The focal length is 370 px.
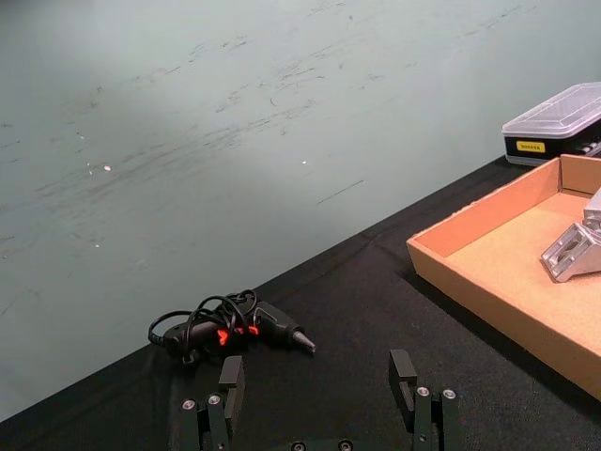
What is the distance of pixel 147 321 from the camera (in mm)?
721

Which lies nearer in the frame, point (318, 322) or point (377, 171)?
point (318, 322)

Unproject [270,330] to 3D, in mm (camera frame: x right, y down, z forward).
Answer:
(-29, 102, 344)

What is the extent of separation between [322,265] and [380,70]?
0.45 meters

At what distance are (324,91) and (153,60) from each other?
11.73 inches

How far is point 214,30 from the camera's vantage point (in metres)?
0.60

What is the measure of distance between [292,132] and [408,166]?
0.27 meters

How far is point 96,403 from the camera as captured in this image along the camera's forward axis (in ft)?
1.21

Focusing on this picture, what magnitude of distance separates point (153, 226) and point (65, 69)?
0.28 meters

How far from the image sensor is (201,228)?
0.70 metres

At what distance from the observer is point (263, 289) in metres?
0.45

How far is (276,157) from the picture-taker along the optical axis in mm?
699

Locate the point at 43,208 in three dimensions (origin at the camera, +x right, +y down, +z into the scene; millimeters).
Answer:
(-428, -20, 607)

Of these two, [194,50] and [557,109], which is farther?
[194,50]

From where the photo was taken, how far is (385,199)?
31.60 inches

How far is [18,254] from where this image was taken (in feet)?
2.02

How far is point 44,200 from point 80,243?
0.09 metres

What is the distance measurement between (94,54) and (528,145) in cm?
63.4

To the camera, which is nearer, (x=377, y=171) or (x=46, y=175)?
(x=46, y=175)

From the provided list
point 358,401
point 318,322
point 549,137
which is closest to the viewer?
point 358,401

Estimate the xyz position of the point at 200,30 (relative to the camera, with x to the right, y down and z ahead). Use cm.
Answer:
(-16.5, -30.9, 59.9)

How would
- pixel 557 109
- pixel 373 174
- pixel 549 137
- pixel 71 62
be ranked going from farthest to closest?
pixel 373 174 → pixel 71 62 → pixel 557 109 → pixel 549 137

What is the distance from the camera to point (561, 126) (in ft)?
1.39
